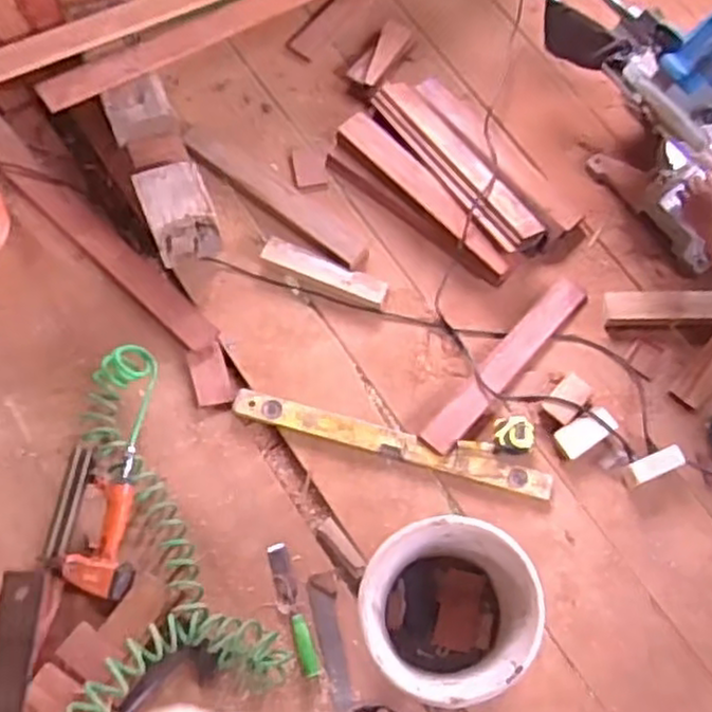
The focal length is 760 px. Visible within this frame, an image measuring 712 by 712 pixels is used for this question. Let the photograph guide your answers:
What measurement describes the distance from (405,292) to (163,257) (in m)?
0.48

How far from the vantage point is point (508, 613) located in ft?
4.06

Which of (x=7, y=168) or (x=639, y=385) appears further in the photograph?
(x=7, y=168)

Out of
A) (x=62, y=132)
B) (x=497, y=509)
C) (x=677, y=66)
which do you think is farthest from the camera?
(x=62, y=132)

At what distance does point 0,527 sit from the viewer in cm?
143.1

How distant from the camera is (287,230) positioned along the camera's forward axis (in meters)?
1.59

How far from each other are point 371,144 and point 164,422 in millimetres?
687

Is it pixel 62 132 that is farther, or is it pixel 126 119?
pixel 62 132

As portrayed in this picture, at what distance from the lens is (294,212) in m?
1.60

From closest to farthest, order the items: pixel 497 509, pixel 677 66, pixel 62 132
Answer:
pixel 677 66, pixel 497 509, pixel 62 132

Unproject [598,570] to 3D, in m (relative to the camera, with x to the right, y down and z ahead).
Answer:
(0.443, 0.394, 1.329)

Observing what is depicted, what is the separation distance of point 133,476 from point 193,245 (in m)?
0.44

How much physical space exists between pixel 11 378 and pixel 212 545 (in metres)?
0.52

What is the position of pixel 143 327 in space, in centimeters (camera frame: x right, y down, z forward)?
(-40.4, -4.8, 152.8)

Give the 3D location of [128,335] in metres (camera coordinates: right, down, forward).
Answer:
(-0.430, -0.032, 1.520)

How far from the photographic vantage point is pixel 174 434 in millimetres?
1460

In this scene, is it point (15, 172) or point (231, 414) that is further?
point (15, 172)

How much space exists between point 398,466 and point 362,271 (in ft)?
1.33

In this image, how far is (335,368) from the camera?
1.48 metres

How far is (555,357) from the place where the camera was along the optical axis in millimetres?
1477

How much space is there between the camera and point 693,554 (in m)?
1.33

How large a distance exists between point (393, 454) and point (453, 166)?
1.882 feet

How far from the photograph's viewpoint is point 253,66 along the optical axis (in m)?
1.71
